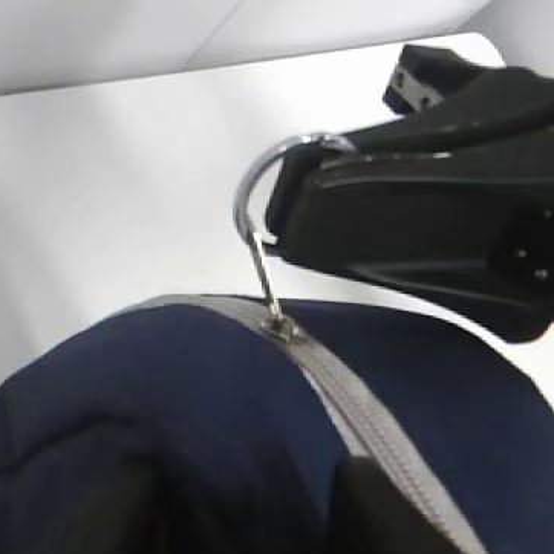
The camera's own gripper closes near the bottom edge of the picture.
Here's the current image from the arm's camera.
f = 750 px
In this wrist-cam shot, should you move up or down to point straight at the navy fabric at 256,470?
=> Up.
